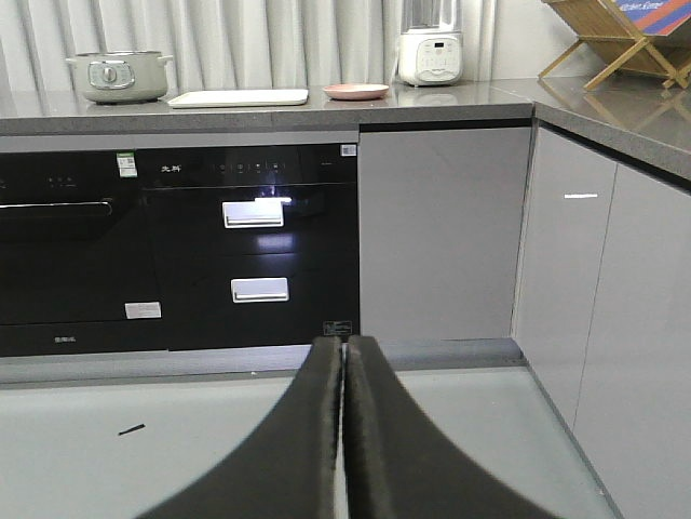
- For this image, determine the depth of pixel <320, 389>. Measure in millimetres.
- approx. 91 millimetres
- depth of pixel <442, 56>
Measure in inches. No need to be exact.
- approx. 68 inches
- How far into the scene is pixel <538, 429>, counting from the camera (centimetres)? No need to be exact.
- approx. 141 centimetres
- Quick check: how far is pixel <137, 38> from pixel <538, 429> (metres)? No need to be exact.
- approx. 1.81 metres
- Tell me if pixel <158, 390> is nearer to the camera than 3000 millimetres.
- yes
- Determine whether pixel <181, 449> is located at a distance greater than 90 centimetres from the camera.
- yes
